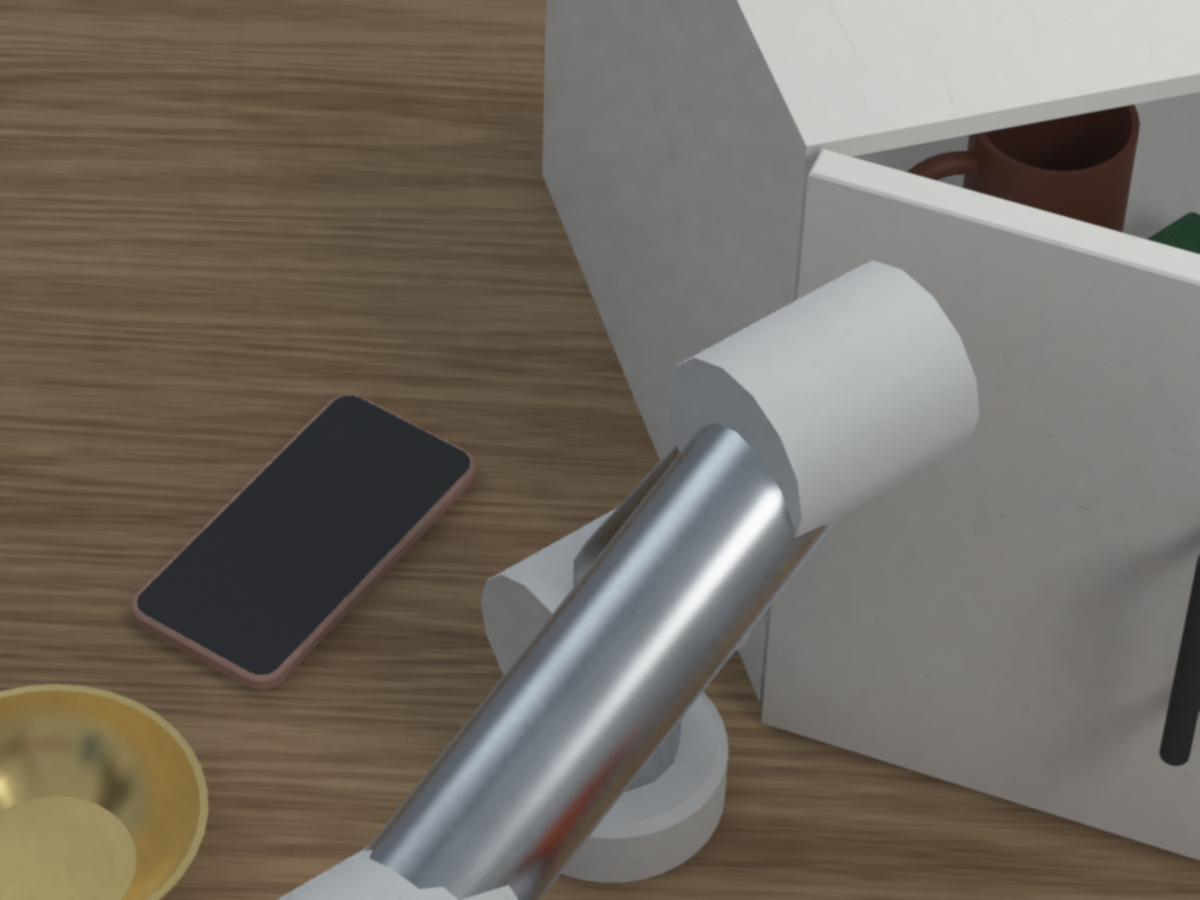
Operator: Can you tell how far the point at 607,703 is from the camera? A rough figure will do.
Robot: Approximately 4 feet
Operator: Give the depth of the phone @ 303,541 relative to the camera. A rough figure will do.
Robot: Approximately 5 feet
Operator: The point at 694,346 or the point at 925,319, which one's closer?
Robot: The point at 925,319
